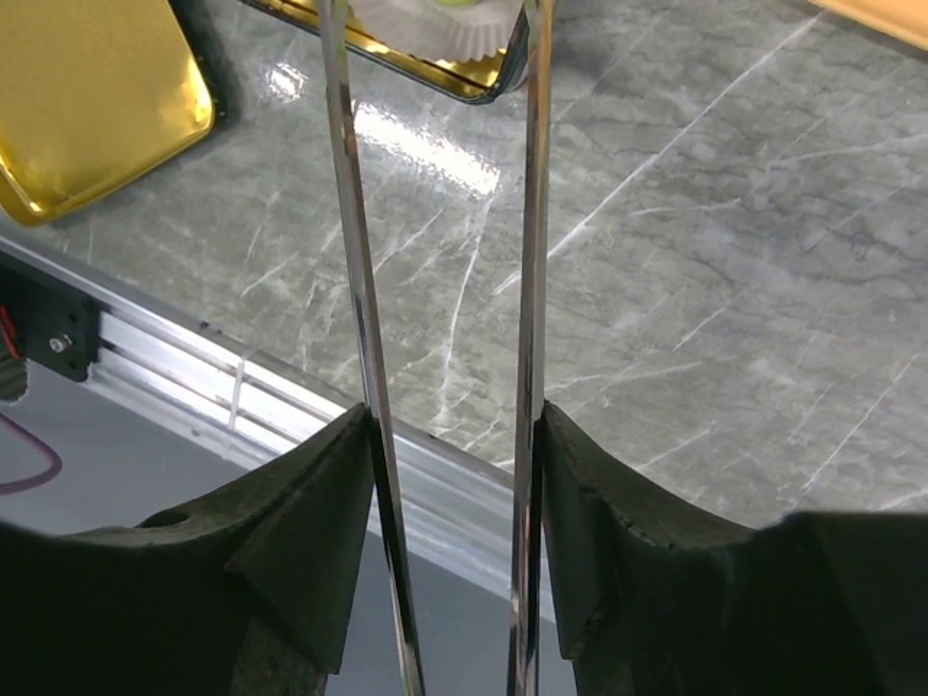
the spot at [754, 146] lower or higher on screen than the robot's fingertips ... Higher.
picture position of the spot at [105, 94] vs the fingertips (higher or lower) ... Higher.
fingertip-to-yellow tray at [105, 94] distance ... 28.5 cm.
